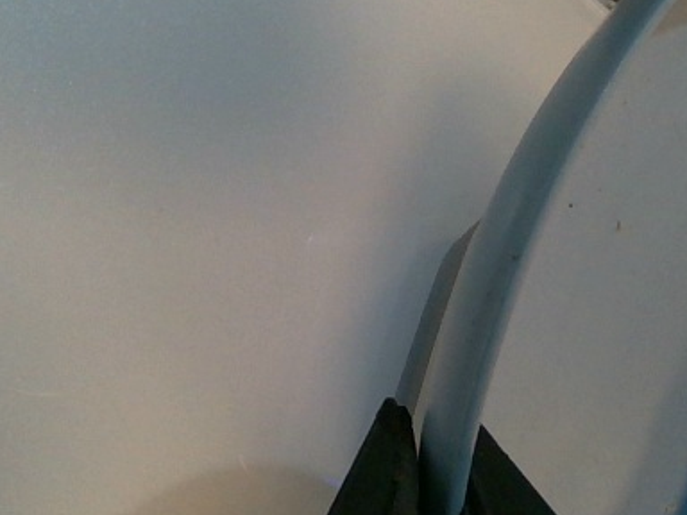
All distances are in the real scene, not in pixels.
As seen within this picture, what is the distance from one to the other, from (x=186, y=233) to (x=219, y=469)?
5.08 inches

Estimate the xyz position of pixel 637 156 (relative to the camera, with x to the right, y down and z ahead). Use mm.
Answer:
(51, -17, 123)

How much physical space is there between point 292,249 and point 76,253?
0.120 m

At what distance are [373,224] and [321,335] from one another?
7.7 cm

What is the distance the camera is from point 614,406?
12.7cm

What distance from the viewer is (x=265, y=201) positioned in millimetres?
408

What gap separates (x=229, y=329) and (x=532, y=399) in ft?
0.958

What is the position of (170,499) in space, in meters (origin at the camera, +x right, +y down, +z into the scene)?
(-0.090, 0.127, 0.371)

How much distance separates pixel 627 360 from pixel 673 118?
0.144ft

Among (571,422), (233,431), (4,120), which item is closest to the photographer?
(571,422)

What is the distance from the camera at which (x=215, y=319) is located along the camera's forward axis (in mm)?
389

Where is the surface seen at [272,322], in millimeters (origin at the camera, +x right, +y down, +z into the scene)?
(-40, 37, 407)

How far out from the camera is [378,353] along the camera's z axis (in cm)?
44.7

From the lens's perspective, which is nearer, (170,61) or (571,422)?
(571,422)

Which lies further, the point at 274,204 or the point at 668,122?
the point at 274,204

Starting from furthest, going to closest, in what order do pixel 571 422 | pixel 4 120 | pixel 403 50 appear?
pixel 403 50 > pixel 4 120 > pixel 571 422

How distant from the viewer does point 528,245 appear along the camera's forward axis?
81 millimetres

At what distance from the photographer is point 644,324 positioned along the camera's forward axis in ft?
0.425

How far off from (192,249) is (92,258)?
5.2 centimetres

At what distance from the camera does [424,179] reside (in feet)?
1.545

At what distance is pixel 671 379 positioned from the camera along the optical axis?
13.6 cm

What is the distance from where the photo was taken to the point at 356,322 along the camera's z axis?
43.8 cm

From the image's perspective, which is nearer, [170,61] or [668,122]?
[668,122]
